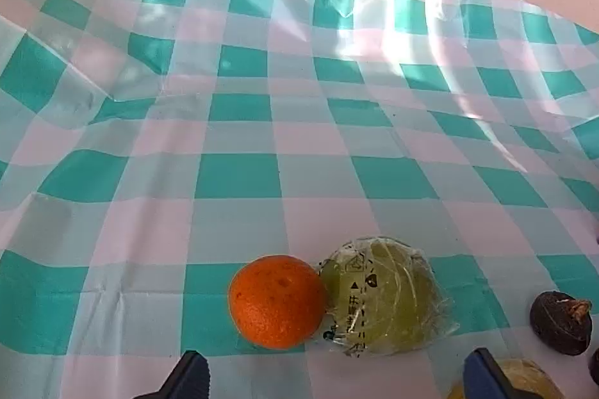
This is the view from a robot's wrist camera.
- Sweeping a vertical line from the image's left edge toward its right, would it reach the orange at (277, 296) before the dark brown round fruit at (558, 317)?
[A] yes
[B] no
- A
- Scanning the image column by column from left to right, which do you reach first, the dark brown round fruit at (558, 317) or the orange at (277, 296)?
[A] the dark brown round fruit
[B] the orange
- B
